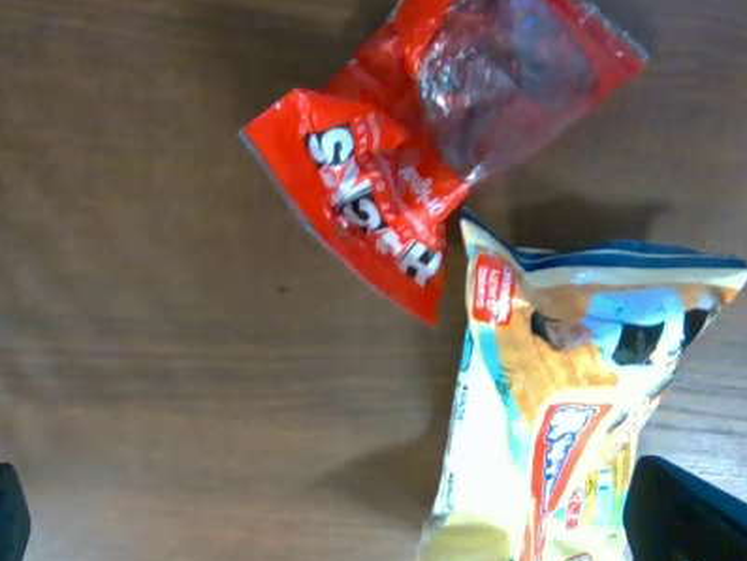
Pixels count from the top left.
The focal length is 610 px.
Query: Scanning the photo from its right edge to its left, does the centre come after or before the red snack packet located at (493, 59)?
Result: After
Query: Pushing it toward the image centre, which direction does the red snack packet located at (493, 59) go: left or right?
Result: Left
